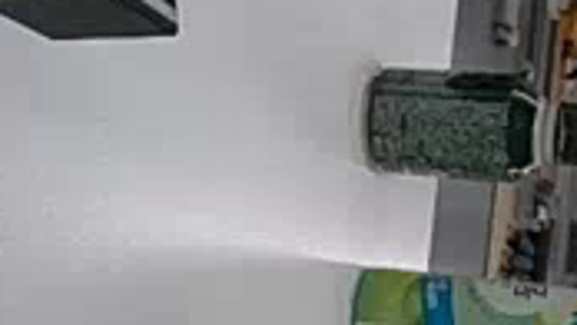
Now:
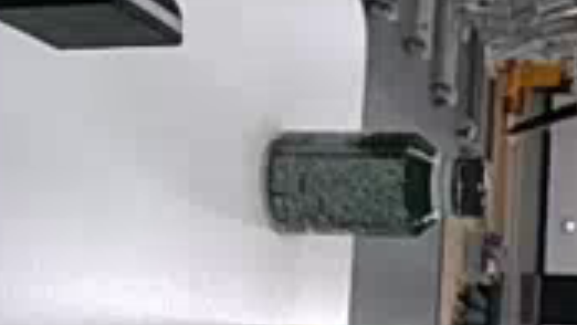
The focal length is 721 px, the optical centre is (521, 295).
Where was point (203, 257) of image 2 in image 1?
[307, 193]
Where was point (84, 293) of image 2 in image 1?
[204, 225]
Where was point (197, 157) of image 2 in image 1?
[305, 91]
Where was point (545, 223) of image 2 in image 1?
out of view
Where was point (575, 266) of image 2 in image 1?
out of view
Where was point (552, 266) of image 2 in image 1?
out of view
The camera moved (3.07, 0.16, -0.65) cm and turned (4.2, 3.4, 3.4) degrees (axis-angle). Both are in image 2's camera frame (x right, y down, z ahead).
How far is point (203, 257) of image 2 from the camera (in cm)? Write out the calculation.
Same point in image 1: (307, 193)
Lens distortion: small
With the camera's turn undone = (307, 193) rotated by (-4.2, -3.4, -3.4) degrees = (257, 259)
Shift in x = 257 - 203 = 54 px
Pixels from centre = 257 - 521 = -264 px
Depth = (focal length * move right - pixels from centre * move ahead) / shift = (721 * 3.07 - (-264) * (-0.65)) / 54 = (2213.47 - 171.6) / 54 = 2041.87 / 54 = 37.8 cm
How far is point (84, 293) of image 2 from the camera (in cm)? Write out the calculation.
Same point in image 1: (204, 225)
Lens distortion: small
With the camera's turn undone = (204, 225) rotated by (-4.2, -3.4, -3.4) degrees = (151, 297)
Shift in x = 151 - 84 = 67 px
Pixels from centre = 151 - 521 = -370 px
Depth = (focal length * move right - pixels from centre * move ahead) / shift = (721 * 3.07 - (-370) * (-0.65)) / 67 = (2213.47 - 240.5) / 67 = 1972.97 / 67 = 29.4 cm
